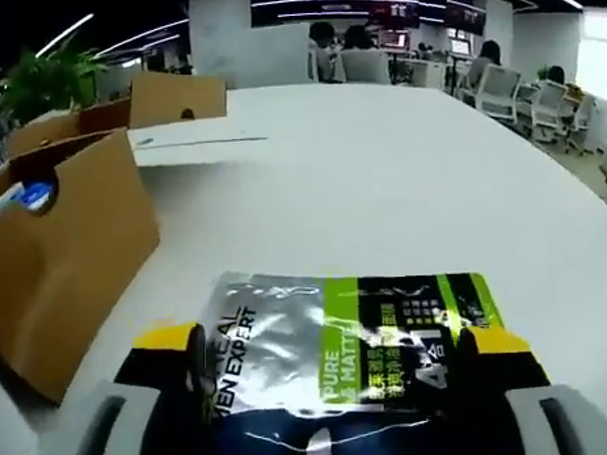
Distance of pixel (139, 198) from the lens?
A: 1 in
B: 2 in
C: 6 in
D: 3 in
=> C
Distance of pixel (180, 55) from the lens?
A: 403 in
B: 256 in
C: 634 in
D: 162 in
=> D
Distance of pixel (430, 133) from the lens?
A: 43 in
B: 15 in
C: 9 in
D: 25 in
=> B
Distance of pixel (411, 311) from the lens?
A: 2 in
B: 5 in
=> B
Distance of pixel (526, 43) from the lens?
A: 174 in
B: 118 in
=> B
